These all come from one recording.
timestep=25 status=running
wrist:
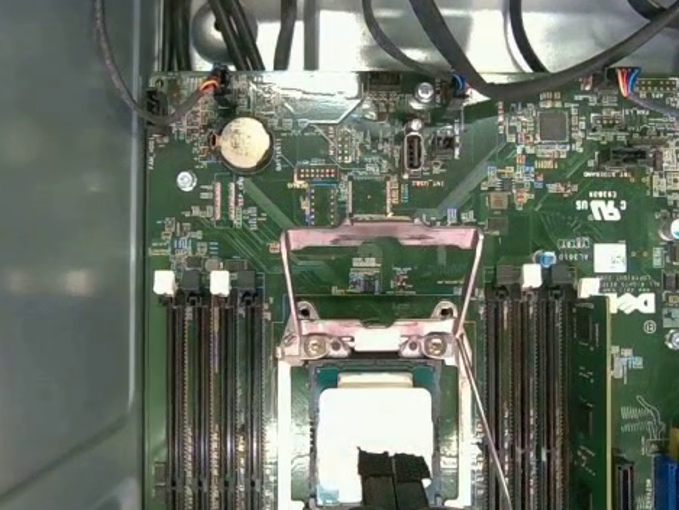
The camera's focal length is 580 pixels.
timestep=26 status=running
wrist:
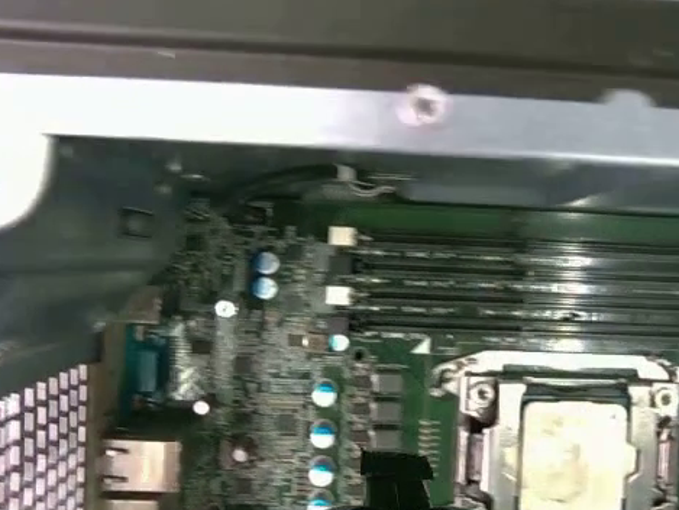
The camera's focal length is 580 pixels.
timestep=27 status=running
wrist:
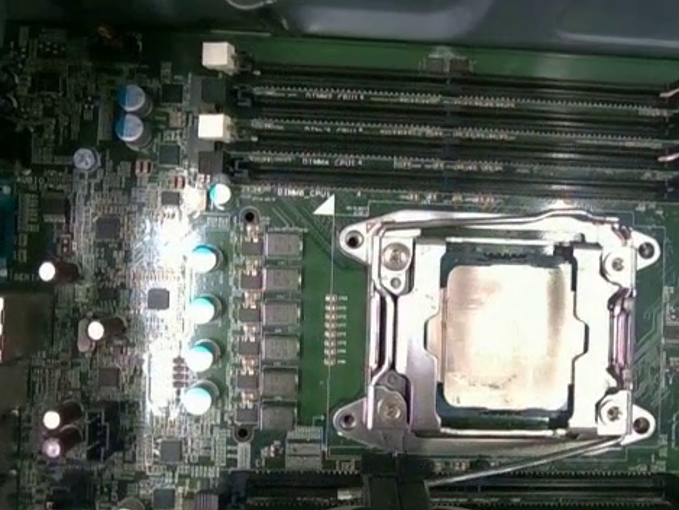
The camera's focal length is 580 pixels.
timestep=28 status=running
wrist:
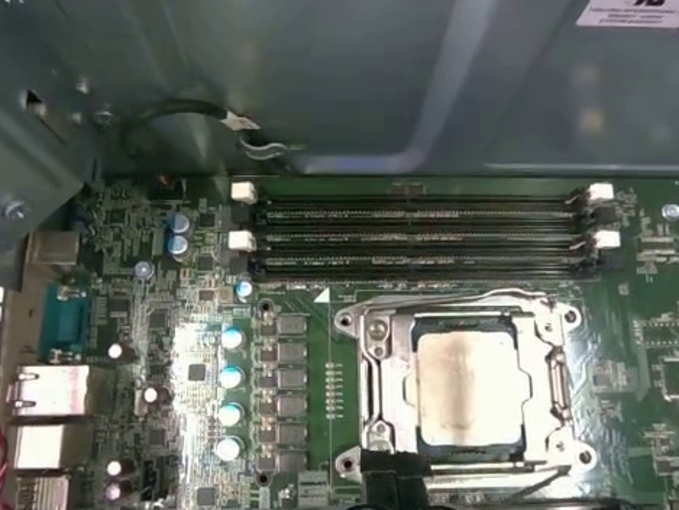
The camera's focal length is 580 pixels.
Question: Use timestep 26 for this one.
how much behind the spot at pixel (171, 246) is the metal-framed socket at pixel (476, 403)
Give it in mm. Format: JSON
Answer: {"value_mm": 46}

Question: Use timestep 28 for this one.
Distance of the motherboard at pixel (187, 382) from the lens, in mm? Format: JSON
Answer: {"value_mm": 229}

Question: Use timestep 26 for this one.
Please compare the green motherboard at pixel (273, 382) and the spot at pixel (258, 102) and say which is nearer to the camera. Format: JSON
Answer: {"value": "spot at pixel (258, 102)"}

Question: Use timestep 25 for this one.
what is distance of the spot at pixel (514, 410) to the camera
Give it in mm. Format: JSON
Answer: {"value_mm": 225}

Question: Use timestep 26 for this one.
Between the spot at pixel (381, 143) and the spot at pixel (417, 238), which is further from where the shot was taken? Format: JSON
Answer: {"value": "spot at pixel (417, 238)"}

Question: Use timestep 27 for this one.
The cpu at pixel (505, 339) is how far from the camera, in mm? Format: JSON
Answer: {"value_mm": 173}

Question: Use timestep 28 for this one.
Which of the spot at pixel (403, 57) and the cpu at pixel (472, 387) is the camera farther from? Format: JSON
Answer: {"value": "cpu at pixel (472, 387)"}

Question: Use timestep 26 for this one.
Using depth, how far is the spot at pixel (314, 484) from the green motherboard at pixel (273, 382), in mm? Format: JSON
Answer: {"value_mm": 40}

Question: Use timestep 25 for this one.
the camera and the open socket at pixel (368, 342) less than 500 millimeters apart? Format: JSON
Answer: {"value": true}

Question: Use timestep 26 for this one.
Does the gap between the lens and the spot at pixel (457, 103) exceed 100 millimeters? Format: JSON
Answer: {"value": false}

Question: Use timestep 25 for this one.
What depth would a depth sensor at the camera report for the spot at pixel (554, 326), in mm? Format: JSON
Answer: {"value_mm": 224}

